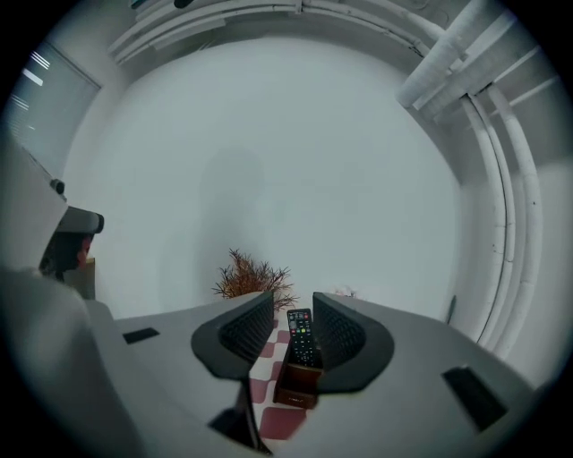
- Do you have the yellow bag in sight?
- Nope.
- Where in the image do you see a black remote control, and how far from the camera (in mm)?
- x=300, y=336, 234 mm
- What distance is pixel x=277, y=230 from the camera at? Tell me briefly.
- 482 mm, roughly.
